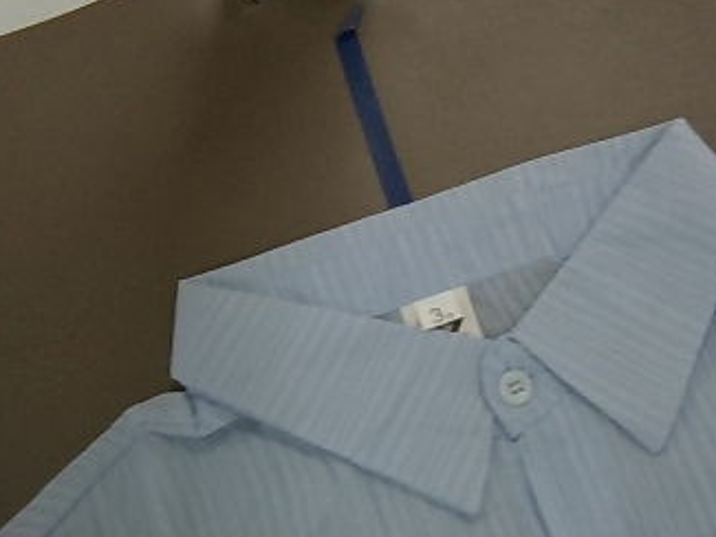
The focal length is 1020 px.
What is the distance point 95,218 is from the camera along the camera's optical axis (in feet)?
1.35

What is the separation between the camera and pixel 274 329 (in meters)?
0.38

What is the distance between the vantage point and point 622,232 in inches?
15.03

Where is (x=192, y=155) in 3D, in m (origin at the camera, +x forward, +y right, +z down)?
(0.418, -0.068, -0.047)

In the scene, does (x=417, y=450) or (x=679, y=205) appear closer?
(x=417, y=450)

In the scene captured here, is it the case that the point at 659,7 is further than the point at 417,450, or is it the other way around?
the point at 659,7

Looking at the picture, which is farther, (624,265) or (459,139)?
(459,139)

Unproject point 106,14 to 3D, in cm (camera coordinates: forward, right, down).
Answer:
(45.1, -11.1, -11.3)

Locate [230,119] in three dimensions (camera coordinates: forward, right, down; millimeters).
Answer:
(422, -53, -62)

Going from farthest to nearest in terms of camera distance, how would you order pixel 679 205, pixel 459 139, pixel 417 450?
pixel 459 139 > pixel 679 205 > pixel 417 450

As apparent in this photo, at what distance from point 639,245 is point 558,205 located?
34 mm

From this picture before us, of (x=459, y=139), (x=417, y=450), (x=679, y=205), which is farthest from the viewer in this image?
(x=459, y=139)

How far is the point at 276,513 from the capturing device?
1.168 feet

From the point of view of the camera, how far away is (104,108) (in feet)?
1.42

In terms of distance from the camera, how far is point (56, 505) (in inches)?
14.39

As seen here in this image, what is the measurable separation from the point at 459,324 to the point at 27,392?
0.16 m

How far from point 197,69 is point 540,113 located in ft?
0.48

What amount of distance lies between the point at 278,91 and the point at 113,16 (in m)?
0.09

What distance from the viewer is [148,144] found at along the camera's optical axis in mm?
422

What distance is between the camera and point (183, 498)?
36.1cm

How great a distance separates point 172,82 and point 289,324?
125mm

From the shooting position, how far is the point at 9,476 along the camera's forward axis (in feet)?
1.22

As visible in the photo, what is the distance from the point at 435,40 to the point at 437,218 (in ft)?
0.27
